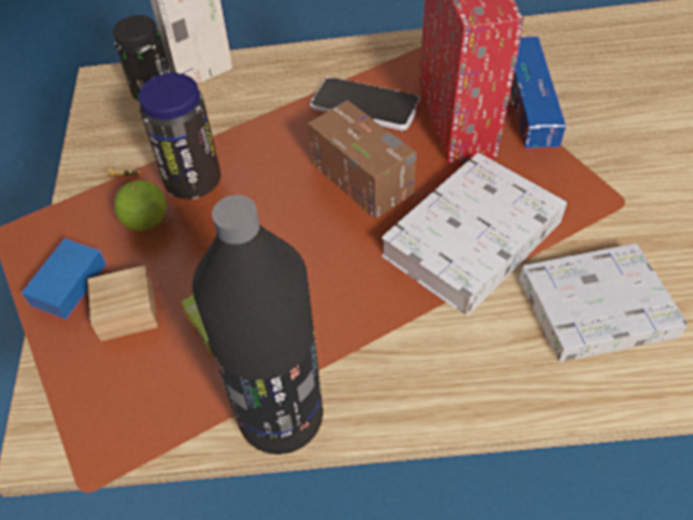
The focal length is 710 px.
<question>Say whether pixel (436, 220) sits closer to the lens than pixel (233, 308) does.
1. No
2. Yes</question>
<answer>1.</answer>
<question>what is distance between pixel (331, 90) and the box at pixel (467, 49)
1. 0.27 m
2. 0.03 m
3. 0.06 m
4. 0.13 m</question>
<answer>1.</answer>
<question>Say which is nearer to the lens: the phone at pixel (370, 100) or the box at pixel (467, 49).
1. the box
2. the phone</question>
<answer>1.</answer>
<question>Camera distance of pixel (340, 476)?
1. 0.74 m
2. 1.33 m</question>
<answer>2.</answer>
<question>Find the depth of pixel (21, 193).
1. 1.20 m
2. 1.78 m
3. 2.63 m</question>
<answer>2.</answer>
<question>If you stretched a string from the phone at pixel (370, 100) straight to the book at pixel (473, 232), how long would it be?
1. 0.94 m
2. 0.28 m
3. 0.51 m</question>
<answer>2.</answer>
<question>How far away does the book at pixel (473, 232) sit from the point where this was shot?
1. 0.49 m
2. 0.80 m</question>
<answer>2.</answer>
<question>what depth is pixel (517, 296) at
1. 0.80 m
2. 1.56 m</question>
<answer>1.</answer>
